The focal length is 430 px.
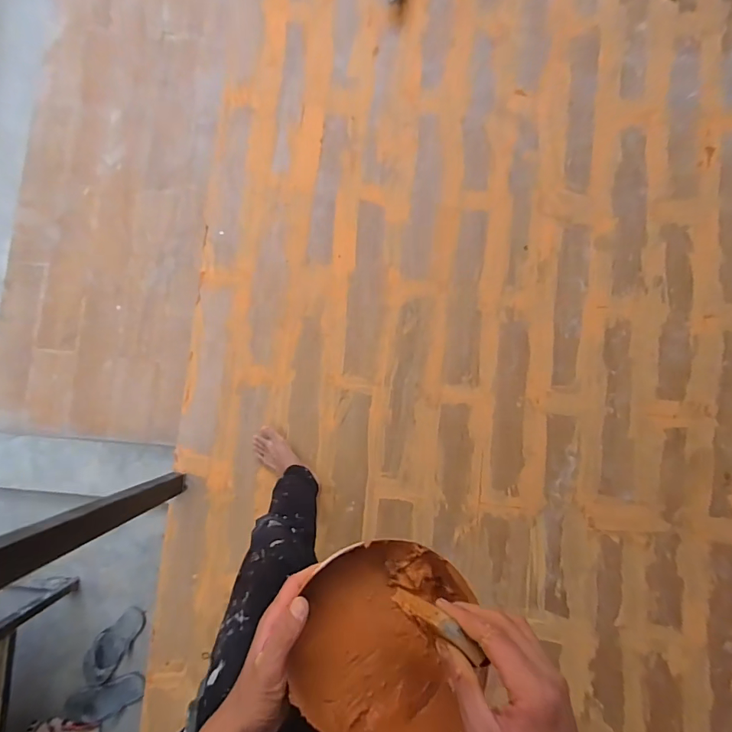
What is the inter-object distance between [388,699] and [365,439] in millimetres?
891

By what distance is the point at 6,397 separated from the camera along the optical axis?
1354 millimetres

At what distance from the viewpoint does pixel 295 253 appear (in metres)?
1.332

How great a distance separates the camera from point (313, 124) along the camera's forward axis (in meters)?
1.395

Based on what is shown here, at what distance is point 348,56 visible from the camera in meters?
1.439

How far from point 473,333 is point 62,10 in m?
2.016

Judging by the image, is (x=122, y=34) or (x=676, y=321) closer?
(x=676, y=321)

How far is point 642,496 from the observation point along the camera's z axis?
132.5 centimetres

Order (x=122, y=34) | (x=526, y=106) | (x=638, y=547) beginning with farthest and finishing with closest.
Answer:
(x=122, y=34), (x=526, y=106), (x=638, y=547)

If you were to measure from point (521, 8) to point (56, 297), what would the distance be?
1.840 m

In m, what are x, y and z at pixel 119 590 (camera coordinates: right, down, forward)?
(-0.804, 0.728, 1.297)

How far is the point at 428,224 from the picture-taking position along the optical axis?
1.367 m

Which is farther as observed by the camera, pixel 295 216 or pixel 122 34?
pixel 122 34

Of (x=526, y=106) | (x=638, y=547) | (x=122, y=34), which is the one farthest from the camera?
(x=122, y=34)

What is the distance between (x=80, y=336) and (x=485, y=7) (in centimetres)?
174.3

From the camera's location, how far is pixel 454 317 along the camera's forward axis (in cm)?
133.0

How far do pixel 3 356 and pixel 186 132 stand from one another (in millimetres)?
1039

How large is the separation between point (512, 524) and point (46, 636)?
4.841 feet

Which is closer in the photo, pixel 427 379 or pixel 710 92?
pixel 427 379

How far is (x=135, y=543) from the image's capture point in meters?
1.291

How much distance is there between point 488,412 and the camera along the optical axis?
4.340 feet

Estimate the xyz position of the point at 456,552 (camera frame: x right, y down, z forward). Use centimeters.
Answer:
(24.5, 53.2, 126.2)

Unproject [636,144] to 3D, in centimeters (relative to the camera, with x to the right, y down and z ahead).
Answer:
(76.6, -64.1, 137.1)
